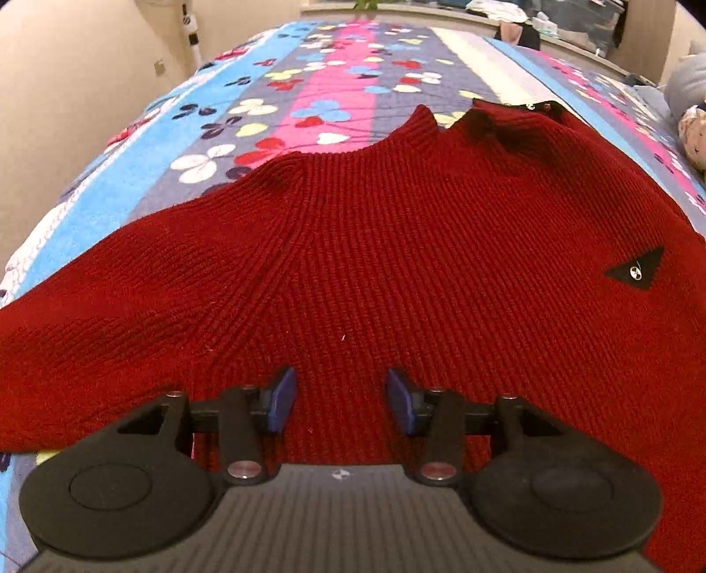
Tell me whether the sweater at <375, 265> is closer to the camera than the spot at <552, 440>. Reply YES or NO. NO
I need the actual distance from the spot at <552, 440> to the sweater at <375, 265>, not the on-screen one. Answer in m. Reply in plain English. Straight-line distance, the spot at <552, 440> to the sweater at <375, 265>: 0.127 m.
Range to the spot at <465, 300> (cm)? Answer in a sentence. Seen from the camera, the spot at <465, 300> lies at a depth of 16.0 cm.
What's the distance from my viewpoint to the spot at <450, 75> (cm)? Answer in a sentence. The spot at <450, 75> has a depth from the camera of 47.3 cm.
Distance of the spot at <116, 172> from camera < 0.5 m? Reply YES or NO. YES
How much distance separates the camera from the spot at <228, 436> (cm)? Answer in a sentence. The spot at <228, 436> has a depth from the camera of 7.3 cm.
